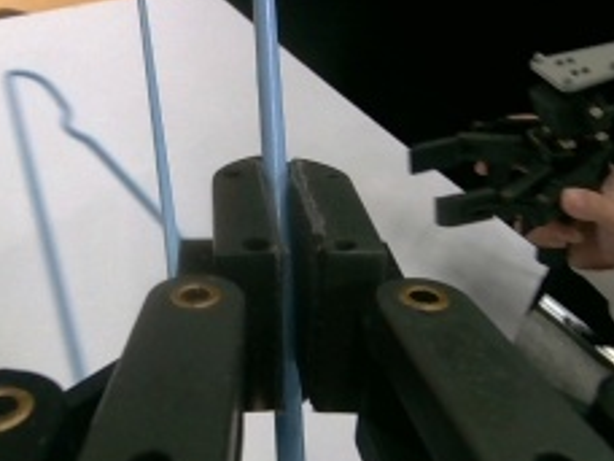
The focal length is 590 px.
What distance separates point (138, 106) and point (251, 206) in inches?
16.59

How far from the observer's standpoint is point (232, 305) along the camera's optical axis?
7.6cm

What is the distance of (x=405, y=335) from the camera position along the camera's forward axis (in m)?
0.074

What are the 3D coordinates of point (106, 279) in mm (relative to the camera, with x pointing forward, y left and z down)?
(357, 127, 30)

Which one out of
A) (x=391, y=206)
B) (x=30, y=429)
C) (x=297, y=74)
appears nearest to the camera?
(x=30, y=429)

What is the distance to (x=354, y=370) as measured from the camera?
0.303 feet

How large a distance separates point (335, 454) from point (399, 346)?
306 mm

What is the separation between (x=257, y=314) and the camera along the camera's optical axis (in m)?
0.090

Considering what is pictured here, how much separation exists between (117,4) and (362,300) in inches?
22.95

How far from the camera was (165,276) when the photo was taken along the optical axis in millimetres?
381

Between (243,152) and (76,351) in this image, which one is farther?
(243,152)

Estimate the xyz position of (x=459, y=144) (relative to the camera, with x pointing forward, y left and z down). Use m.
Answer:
(0.481, -0.118, -0.067)

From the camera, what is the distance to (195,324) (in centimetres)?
7.1

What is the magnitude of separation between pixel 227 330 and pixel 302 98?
1.887 ft

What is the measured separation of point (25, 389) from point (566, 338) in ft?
5.995

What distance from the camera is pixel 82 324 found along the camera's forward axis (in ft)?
1.074

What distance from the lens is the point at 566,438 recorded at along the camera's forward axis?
0.059 metres

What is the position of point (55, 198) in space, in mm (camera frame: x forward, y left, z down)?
(381, 170, -22)

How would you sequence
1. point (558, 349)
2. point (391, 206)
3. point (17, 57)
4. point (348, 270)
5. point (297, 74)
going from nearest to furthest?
point (348, 270) → point (17, 57) → point (391, 206) → point (297, 74) → point (558, 349)

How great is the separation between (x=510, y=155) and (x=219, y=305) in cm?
42.0

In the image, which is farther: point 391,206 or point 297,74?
point 297,74

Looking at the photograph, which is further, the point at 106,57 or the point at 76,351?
the point at 106,57

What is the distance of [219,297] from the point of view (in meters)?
0.078
